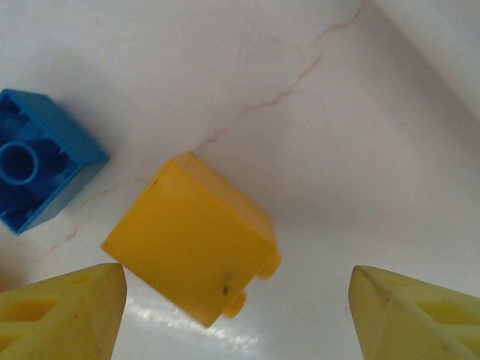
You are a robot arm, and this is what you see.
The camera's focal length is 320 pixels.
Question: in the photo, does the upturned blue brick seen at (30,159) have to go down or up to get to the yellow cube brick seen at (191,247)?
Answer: down

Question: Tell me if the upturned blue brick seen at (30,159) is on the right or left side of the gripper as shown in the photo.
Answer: left

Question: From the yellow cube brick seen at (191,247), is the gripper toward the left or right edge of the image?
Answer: right

